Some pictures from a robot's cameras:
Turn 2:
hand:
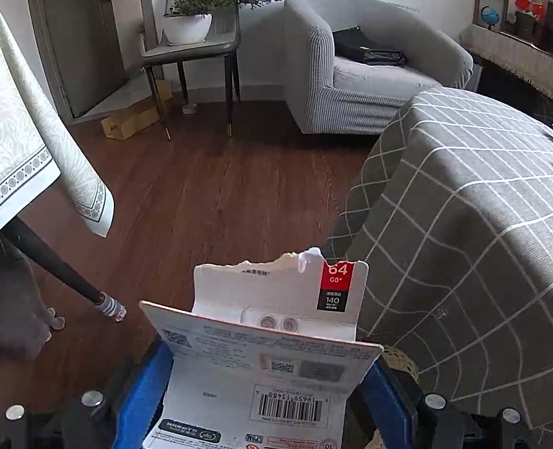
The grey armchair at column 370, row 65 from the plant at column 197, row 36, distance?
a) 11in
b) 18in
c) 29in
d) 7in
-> c
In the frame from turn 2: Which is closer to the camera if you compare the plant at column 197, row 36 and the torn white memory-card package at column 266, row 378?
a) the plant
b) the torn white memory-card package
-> b
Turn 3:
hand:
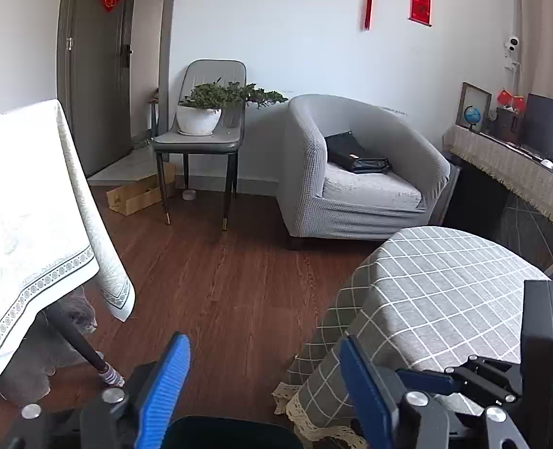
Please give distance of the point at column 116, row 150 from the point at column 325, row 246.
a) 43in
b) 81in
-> b
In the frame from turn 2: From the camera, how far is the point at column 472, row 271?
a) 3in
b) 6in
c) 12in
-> b
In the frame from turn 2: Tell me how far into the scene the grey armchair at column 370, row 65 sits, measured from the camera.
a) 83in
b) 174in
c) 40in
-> c
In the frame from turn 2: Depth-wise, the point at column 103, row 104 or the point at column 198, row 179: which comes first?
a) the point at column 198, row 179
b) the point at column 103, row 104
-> a
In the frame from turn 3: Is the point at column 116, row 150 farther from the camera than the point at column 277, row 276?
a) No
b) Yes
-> b
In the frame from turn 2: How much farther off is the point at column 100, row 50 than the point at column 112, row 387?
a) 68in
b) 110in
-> a
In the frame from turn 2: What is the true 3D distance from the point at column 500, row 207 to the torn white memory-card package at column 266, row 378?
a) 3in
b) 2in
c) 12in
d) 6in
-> d
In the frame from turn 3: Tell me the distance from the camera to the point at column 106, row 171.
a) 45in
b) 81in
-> b
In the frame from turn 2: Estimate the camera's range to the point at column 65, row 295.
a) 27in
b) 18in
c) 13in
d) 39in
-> a
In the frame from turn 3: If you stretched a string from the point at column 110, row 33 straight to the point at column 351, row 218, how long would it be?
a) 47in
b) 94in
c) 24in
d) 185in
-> b
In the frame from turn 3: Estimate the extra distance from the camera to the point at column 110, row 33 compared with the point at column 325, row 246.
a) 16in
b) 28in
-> a
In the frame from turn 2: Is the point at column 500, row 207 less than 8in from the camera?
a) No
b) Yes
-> b
